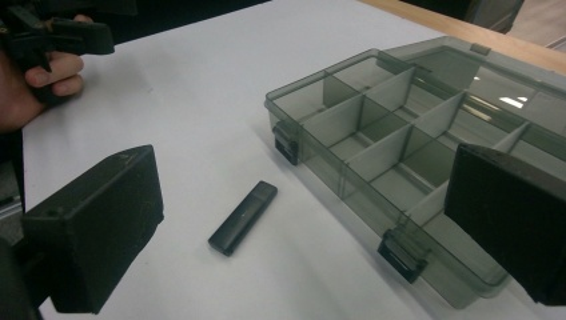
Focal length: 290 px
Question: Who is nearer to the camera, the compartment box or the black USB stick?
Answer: the black USB stick

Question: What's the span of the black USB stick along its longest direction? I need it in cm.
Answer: around 6.1 centimetres

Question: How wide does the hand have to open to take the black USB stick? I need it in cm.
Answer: around 1.6 centimetres

